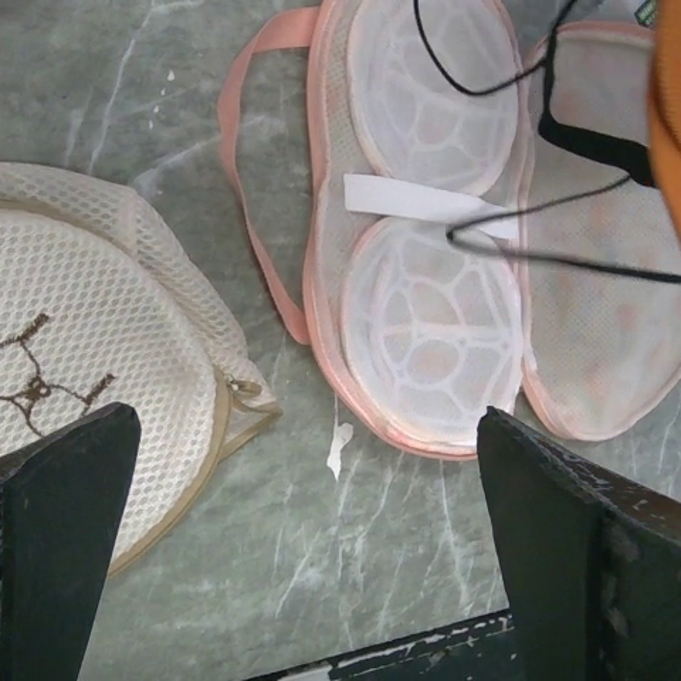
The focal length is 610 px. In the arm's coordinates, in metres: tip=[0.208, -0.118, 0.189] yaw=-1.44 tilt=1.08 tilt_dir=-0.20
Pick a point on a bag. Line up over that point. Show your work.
Bag: pixel (7, 304)
Where the gripper would land: (126, 408)
Gap right in the picture ≈ -0.057 m
Gap up in the picture ≈ 0.042 m
Picture right, in the arm's axes = (cos(yaw), sin(yaw)) = (cos(-1.44), sin(-1.44)) = (0.130, -0.991)
Picture up, in the arm's axes = (-sin(yaw), cos(yaw)) = (0.991, 0.130)
Move = gap right × picture right + gap up × picture up = -0.057 × (0.130, -0.991) + 0.042 × (0.991, 0.130) = (0.034, 0.062) m
Target = tip + move = (0.208, -0.118) + (0.034, 0.062) = (0.242, -0.056) m
Distance to move = √(0.034² + 0.062²) = 0.071 m
Already lined up (within 0.02 m)? 0.071 ≥ 0.02, so no
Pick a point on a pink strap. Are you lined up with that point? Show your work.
Pink strap: pixel (288, 31)
Where the gripper would land: (126, 408)
Gap right in the picture ≈ 0.078 m
Gap up in the picture ≈ 0.218 m
Picture right, in the arm's axes = (cos(yaw), sin(yaw)) = (cos(-1.44), sin(-1.44)) = (0.130, -0.991)
Picture up, in the arm's axes = (-sin(yaw), cos(yaw)) = (0.991, 0.130)
Move = gap right × picture right + gap up × picture up = 0.078 × (0.130, -0.991) + 0.218 × (0.991, 0.130) = (0.226, -0.049) m
Target = tip + move = (0.208, -0.118) + (0.226, -0.049) = (0.434, -0.167) m
Distance to move = √(0.226² + (-0.049)²) = 0.231 m
Lined up (within 0.02 m)? 0.231 ≥ 0.02, so no
